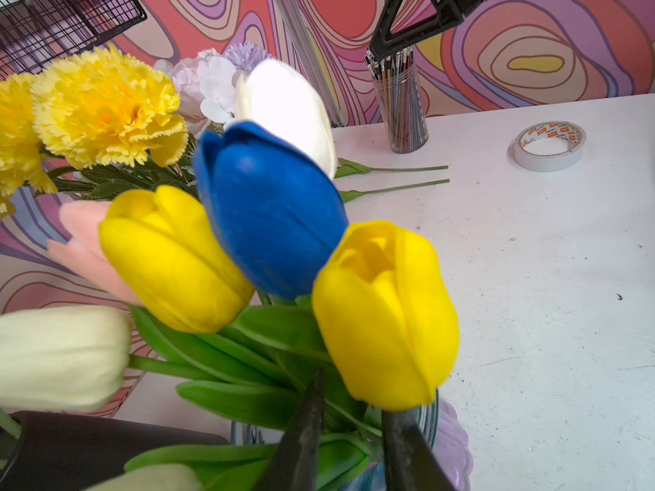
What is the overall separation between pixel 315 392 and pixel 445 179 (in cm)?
47.4

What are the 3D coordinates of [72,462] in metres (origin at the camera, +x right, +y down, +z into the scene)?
(-0.189, 0.152, 0.225)

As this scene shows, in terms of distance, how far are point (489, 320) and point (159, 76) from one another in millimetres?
368

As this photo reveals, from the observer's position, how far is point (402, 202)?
49.5 centimetres

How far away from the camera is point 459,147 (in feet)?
1.69

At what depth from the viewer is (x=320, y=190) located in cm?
6.5

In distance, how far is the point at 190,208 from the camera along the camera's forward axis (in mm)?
78

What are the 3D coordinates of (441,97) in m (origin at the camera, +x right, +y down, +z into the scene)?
(0.278, -0.336, 0.641)

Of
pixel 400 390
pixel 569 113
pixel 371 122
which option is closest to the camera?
pixel 400 390

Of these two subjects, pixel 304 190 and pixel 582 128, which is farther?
pixel 582 128

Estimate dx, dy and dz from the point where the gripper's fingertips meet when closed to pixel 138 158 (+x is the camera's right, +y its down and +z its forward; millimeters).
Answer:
(-113, -95, 66)

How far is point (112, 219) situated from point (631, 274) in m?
0.44

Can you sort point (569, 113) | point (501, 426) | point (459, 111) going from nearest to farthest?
point (501, 426), point (569, 113), point (459, 111)

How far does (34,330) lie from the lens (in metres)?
0.09

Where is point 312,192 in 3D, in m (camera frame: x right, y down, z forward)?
(-0.003, -0.011, 0.063)

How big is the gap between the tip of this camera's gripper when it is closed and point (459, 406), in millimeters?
249

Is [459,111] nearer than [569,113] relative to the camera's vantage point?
No

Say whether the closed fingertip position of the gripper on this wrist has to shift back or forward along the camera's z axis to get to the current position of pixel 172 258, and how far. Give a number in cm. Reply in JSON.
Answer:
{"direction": "back", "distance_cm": 2.1}

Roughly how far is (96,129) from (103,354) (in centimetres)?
11.5

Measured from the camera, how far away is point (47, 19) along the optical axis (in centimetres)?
39.4

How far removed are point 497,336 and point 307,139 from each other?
0.32m

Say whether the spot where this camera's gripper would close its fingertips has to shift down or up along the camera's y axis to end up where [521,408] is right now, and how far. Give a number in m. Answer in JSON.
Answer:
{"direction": "down", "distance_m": 0.100}

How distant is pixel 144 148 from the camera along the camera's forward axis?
0.529 feet

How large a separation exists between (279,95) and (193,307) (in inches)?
2.68

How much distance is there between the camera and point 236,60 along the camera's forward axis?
0.857 feet

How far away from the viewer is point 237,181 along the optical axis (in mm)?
56

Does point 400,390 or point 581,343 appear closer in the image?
point 400,390
